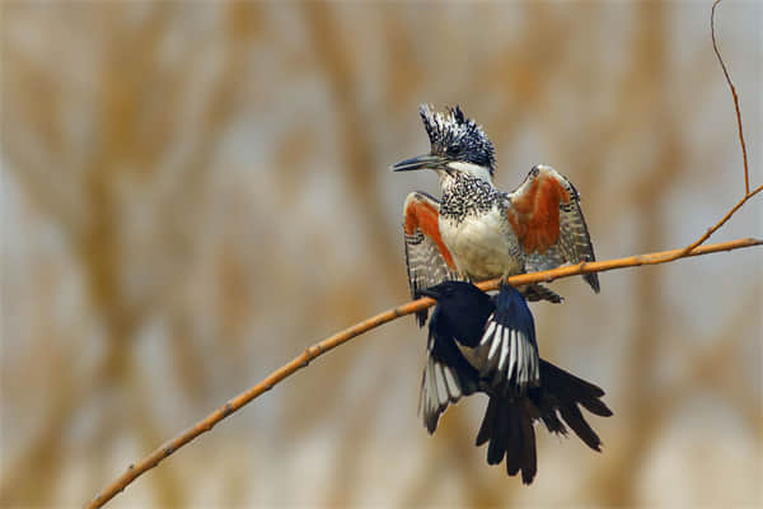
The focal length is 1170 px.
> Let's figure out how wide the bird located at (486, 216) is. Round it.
0.3 m
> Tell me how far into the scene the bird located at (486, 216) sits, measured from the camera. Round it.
1.6 m
